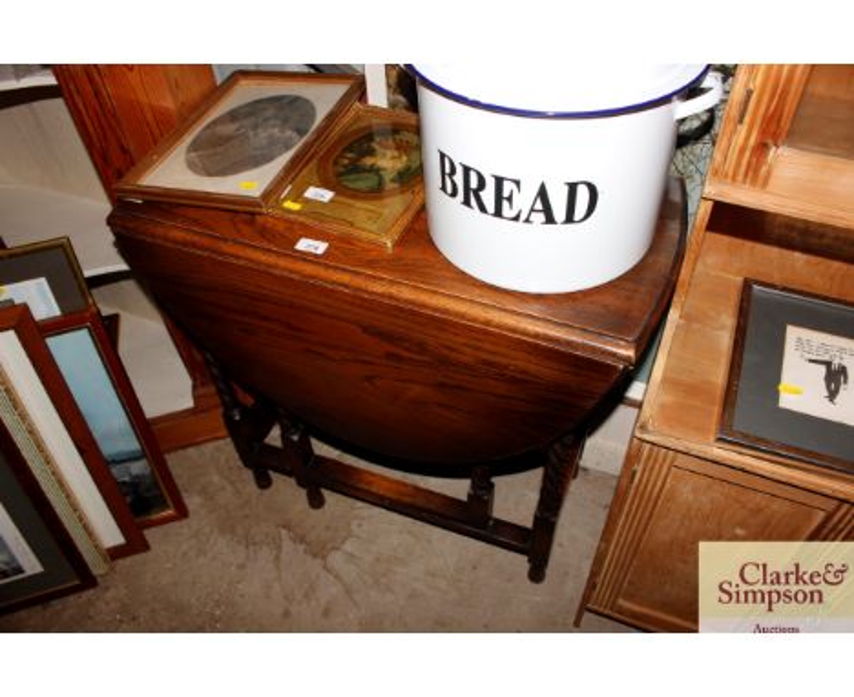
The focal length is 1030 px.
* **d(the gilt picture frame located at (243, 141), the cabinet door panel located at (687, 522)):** 3 ft.
